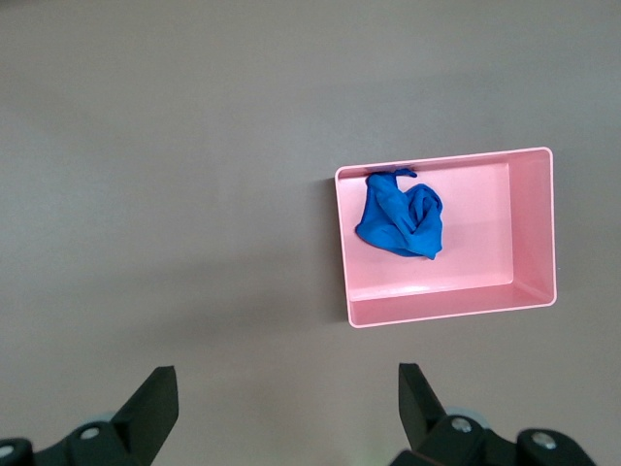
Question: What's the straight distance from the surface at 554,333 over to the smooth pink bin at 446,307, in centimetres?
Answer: ~24.6 centimetres

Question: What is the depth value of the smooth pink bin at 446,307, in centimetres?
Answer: ~60.5 centimetres

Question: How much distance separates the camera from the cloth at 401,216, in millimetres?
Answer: ~588 millimetres

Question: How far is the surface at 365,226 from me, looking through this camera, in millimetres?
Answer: ~632 millimetres

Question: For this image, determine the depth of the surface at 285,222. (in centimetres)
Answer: ~64.4 centimetres

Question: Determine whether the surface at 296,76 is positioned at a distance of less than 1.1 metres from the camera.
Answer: yep

